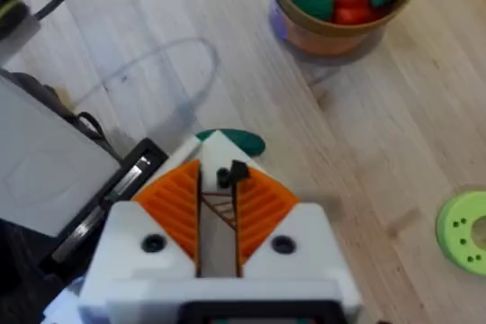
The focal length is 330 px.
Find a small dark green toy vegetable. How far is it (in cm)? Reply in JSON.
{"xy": [250, 143], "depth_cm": 37.0}
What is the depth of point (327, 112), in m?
0.395
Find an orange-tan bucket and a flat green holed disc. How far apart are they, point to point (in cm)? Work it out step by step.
Orange-tan bucket: pixel (335, 33), depth ≈ 31.8 cm
Flat green holed disc: pixel (470, 229), depth ≈ 35.2 cm
Gap across the image ≈ 25.1 cm
Depth gap = 35.2 − 31.8 = 3.4 cm
Distance = √(gap across the image² + depth gap²) = √(25.1² + 3.4²) = 25.3 cm
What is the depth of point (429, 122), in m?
0.385
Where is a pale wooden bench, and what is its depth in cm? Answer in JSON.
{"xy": [389, 143], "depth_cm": 38.6}
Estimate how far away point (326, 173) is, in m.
0.388
